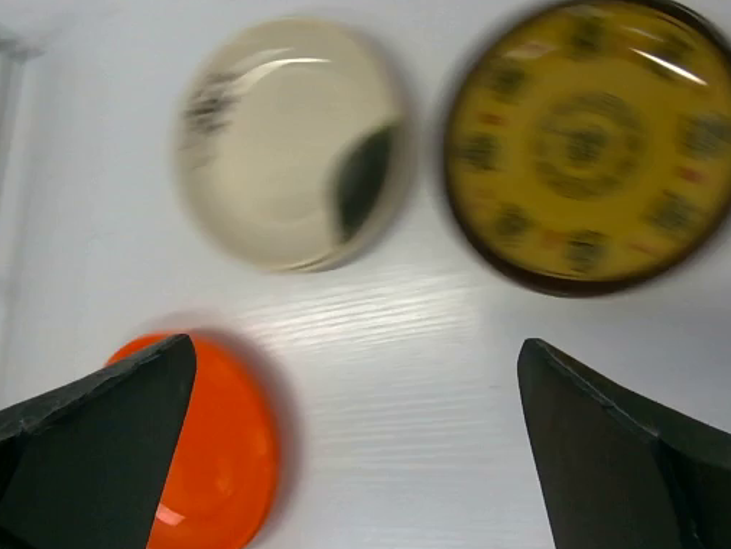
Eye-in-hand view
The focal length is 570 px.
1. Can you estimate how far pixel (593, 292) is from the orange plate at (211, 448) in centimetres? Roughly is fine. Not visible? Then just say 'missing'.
26 cm
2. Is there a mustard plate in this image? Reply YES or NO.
YES
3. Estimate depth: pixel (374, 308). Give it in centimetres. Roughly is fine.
34 cm
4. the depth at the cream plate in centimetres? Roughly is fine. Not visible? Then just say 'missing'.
36 cm
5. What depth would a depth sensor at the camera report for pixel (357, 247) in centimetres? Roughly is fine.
34 cm
